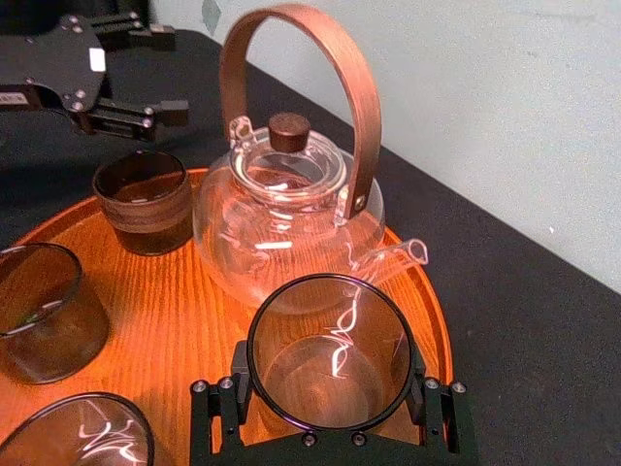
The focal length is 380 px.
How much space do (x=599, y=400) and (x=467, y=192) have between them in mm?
222

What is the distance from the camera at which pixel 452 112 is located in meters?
0.38

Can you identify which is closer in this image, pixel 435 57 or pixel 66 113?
pixel 66 113

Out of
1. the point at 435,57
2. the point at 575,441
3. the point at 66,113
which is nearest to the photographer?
the point at 575,441

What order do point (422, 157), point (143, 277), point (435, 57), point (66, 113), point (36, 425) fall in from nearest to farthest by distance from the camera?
point (36, 425)
point (66, 113)
point (143, 277)
point (435, 57)
point (422, 157)

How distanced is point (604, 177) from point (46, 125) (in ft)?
1.92

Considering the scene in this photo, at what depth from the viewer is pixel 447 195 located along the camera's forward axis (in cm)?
40.3

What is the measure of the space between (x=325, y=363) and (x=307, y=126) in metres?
0.14

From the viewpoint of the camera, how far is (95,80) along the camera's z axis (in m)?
0.26

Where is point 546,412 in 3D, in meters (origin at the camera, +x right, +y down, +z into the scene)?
(0.151, 0.112, 0.244)

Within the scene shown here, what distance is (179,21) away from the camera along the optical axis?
0.79 m

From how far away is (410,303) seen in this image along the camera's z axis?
29.7 centimetres

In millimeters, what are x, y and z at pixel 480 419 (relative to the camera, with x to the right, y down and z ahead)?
(106, 114, 239)

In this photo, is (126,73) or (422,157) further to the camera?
(126,73)

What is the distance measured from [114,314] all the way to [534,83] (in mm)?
374

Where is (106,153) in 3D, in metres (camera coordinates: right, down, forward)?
(-0.231, -0.095, 0.425)

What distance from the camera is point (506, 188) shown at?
0.37m

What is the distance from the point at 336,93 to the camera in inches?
19.77

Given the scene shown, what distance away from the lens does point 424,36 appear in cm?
36.9

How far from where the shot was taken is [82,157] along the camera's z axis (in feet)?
1.37

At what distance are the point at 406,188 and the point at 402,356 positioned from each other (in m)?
0.27

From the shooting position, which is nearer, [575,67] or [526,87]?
[575,67]

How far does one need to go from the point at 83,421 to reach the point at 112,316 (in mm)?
98
